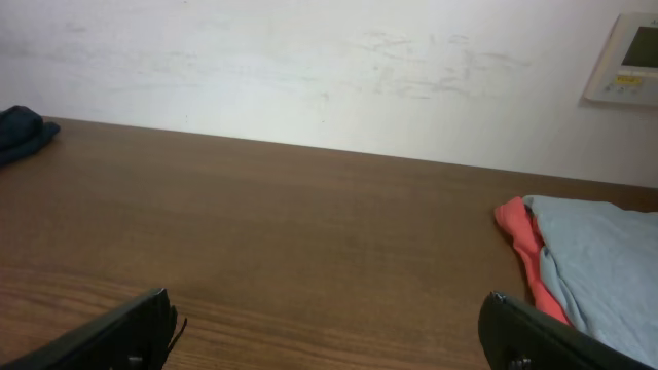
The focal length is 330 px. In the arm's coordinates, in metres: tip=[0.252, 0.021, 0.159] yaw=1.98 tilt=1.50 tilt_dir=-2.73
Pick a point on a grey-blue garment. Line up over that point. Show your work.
Grey-blue garment: pixel (602, 268)
Spot straight below the gripper: below the picture
Offset right in the picture ≈ 0.296 m
Offset up in the picture ≈ 0.197 m
Picture right, in the arm's axes = (cos(yaw), sin(yaw)) = (cos(1.98), sin(1.98)) = (-0.398, 0.917)
Picture up, in the arm's axes = (-sin(yaw), cos(yaw)) = (-0.917, -0.398)
Move = offset right × picture right + offset up × picture up = 0.296 × (-0.398, 0.917) + 0.197 × (-0.917, -0.398) = (-0.298, 0.193) m
New position = tip + move = (0.252, 0.021) + (-0.298, 0.193) = (-0.046, 0.214) m
Length of the move = √((-0.298)² + 0.193²) = 0.355 m
Lined up before moving (within 0.02 m)? 0.355 ≥ 0.02, so no
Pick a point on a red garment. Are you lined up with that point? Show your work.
Red garment: pixel (524, 242)
Spot straight below the gripper: below the picture
Offset right in the picture ≈ 0.239 m
Offset up in the picture ≈ 0.241 m
Picture right, in the arm's axes = (cos(yaw), sin(yaw)) = (cos(1.98), sin(1.98)) = (-0.398, 0.917)
Picture up, in the arm's axes = (-sin(yaw), cos(yaw)) = (-0.917, -0.398)
Move = offset right × picture right + offset up × picture up = 0.239 × (-0.398, 0.917) + 0.241 × (-0.917, -0.398) = (-0.316, 0.123) m
New position = tip + move = (0.252, 0.021) + (-0.316, 0.123) = (-0.064, 0.144) m
Length of the move = √((-0.316)² + 0.123²) = 0.339 m
Lined up (within 0.02 m)? 0.339 ≥ 0.02, so no
